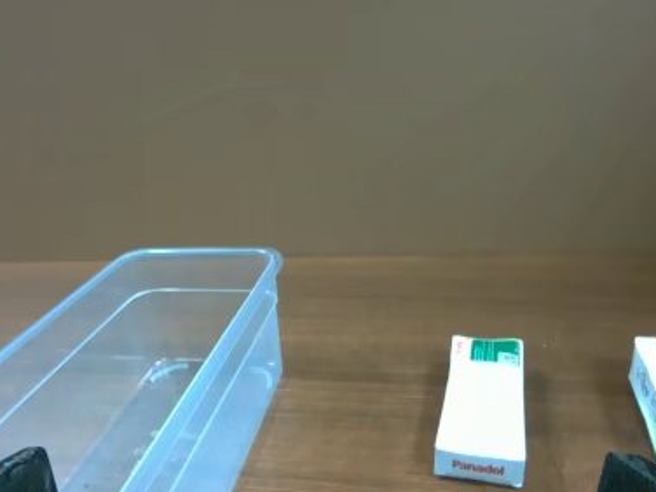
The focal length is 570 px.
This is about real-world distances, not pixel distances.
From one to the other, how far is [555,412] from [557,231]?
0.269 m

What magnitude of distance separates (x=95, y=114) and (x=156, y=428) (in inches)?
15.16

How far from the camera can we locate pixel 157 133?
632mm

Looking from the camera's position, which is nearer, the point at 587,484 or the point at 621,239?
the point at 587,484

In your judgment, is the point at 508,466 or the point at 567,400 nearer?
the point at 508,466

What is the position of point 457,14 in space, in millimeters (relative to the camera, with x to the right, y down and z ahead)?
(121, -214, 530)

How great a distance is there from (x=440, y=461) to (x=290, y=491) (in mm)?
92

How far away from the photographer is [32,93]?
2.098 ft

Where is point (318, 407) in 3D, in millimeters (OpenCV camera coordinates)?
(-7, 118, 408)

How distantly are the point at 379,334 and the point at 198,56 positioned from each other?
13.33 inches

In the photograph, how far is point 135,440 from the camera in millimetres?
393

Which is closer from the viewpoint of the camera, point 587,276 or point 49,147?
point 587,276

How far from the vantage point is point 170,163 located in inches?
25.35

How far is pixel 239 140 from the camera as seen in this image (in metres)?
0.619

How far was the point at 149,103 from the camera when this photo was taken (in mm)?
620

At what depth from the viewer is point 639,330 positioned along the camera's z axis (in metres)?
0.456

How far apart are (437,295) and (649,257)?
0.235 meters

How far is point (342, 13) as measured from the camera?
1.797 ft

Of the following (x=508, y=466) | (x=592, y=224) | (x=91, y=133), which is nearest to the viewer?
(x=508, y=466)

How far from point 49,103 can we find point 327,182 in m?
0.322

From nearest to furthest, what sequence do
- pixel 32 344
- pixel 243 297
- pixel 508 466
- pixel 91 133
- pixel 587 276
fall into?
pixel 508 466 < pixel 32 344 < pixel 243 297 < pixel 587 276 < pixel 91 133

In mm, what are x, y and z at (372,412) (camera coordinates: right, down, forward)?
(32, 118, 396)

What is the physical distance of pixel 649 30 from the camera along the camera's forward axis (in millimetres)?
505
